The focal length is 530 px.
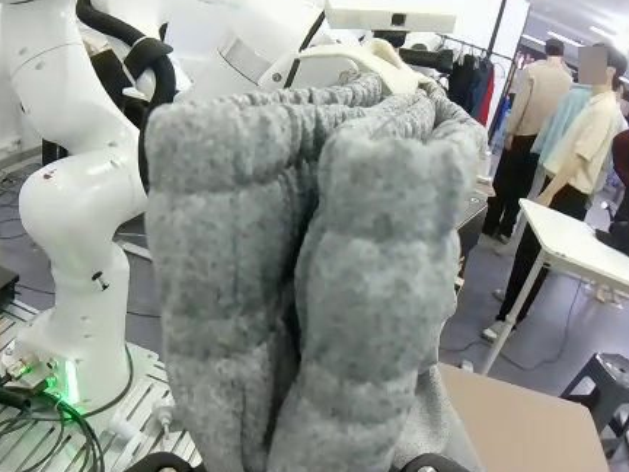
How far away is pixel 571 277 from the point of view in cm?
408.5

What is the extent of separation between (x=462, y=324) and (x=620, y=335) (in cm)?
144.5

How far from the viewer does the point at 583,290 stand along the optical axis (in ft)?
12.67

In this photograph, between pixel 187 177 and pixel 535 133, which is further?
pixel 535 133

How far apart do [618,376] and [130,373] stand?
77.74 inches

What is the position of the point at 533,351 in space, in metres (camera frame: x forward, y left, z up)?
(2.789, -1.254, -0.655)

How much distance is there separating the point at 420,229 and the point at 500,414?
0.81m

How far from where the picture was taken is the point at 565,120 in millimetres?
3291

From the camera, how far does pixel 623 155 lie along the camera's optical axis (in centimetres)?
336.3

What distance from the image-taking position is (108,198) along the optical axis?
0.60m

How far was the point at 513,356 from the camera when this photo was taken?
268.7cm

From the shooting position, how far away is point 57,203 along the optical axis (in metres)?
0.55

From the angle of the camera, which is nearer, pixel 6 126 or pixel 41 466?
pixel 41 466

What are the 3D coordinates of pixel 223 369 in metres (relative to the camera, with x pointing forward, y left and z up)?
(0.075, 0.013, -0.019)

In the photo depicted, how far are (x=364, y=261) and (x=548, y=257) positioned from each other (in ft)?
5.88

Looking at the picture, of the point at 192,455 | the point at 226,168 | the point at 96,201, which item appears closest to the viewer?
the point at 226,168

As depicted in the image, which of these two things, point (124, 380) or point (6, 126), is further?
point (6, 126)

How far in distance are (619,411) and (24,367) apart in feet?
7.66

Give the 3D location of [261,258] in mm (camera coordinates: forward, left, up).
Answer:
(72, 7, -3)

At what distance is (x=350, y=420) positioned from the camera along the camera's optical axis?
0.07 m

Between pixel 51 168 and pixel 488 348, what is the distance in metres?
2.53

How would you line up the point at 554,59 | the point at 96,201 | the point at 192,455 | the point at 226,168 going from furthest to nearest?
the point at 554,59
the point at 192,455
the point at 96,201
the point at 226,168

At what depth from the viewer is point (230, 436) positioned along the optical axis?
76mm
